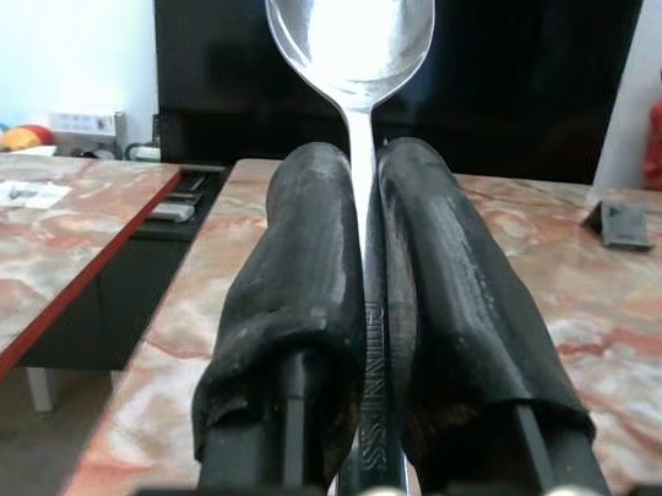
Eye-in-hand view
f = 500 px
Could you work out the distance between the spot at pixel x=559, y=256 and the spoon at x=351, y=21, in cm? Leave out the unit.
55.1

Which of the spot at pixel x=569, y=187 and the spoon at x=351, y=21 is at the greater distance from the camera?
spot at pixel x=569, y=187

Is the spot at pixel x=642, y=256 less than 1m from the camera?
Yes

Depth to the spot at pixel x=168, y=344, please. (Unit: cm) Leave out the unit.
37.0

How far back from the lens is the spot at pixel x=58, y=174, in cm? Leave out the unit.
76.4

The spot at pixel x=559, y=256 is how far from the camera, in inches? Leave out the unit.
23.2

